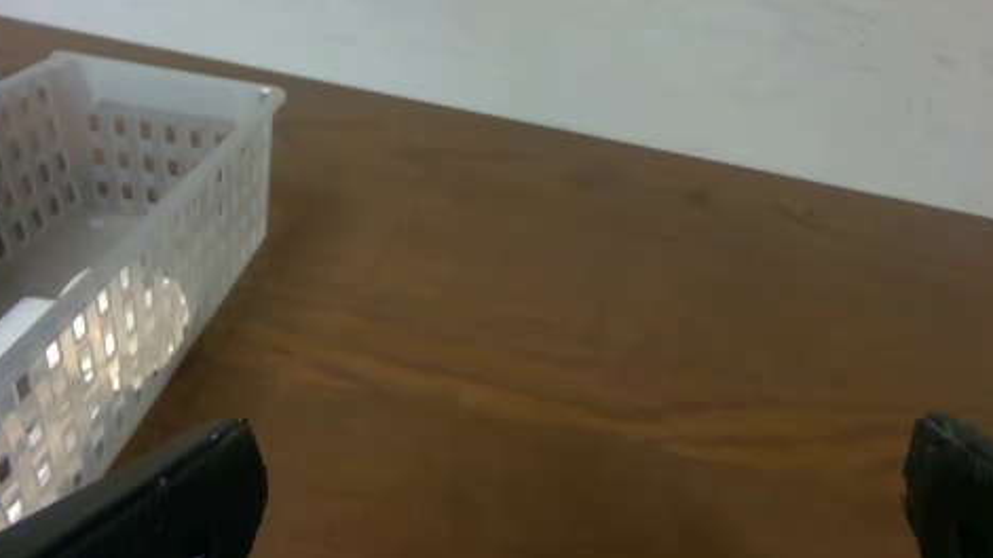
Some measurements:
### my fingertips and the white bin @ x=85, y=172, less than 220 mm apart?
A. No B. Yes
A. No

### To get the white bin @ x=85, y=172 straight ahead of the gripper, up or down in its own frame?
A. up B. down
B. down

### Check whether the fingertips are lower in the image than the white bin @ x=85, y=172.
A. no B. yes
B. yes

